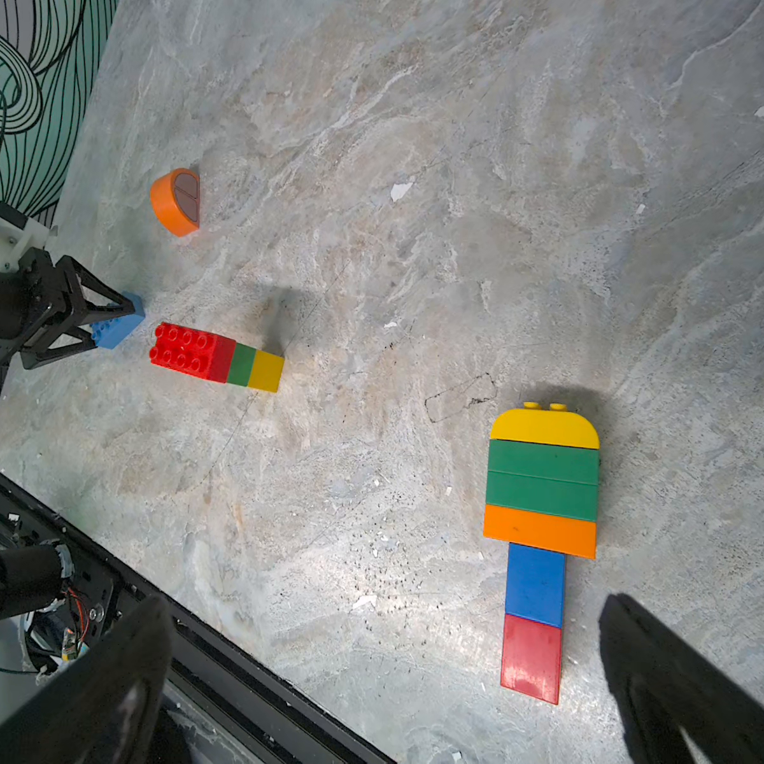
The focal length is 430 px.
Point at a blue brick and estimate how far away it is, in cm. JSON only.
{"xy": [533, 566], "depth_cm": 25.8}
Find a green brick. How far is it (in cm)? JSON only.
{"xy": [551, 497], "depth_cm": 25.9}
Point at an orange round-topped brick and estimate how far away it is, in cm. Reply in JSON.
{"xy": [177, 189], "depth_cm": 46.5}
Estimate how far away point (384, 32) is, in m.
0.413
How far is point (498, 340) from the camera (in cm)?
31.9
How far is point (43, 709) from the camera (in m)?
0.065
